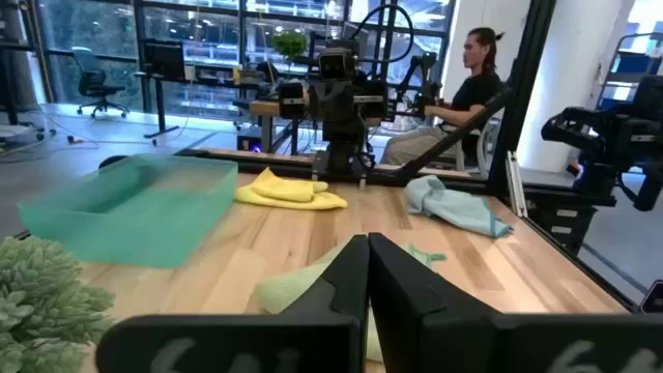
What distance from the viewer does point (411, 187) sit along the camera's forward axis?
60.9 centimetres

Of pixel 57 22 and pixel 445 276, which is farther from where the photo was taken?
pixel 57 22

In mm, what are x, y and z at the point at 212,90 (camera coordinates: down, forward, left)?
(-1010, 3391, 1233)

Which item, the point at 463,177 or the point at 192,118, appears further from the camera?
the point at 192,118

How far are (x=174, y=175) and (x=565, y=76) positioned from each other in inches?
149.17

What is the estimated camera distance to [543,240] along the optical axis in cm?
55.6

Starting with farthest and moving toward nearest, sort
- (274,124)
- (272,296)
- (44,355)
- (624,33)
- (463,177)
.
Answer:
(624,33), (274,124), (463,177), (272,296), (44,355)

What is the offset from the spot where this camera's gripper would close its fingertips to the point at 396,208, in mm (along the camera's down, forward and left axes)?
(15, 508, -103)

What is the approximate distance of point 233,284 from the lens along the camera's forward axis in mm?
367

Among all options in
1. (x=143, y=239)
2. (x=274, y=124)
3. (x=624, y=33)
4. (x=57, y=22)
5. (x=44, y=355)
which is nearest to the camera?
(x=44, y=355)

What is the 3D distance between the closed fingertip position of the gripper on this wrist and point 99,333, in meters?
0.193

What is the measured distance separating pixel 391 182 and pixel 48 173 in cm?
272.5

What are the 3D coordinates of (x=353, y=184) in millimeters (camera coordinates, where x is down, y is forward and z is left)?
(-11, 715, -41)

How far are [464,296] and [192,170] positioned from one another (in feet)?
1.926

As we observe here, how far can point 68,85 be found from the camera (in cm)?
354.5

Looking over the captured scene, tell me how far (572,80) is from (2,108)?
534.0cm

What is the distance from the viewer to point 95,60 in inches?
136.54

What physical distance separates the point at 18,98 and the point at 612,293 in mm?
4468

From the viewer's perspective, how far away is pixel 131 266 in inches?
14.81

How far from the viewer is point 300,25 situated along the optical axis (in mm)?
3196

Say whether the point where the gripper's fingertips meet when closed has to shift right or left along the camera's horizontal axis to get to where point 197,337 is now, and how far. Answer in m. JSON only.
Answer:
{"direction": "left", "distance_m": 0.025}

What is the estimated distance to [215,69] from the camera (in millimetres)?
3139

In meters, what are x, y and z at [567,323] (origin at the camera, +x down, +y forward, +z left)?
(0.014, 0.035, -0.024)

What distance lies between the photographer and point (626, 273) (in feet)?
6.754

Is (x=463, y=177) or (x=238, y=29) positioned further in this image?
(x=238, y=29)

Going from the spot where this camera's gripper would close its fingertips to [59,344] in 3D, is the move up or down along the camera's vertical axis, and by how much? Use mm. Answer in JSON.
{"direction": "down", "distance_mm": 63}

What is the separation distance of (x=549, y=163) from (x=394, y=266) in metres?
4.055
